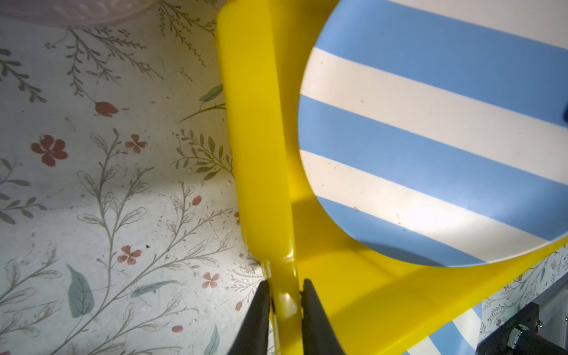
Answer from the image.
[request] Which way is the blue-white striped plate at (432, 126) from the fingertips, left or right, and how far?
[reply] Right: 9.0cm.
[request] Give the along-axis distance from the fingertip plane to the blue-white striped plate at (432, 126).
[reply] 5.6cm.
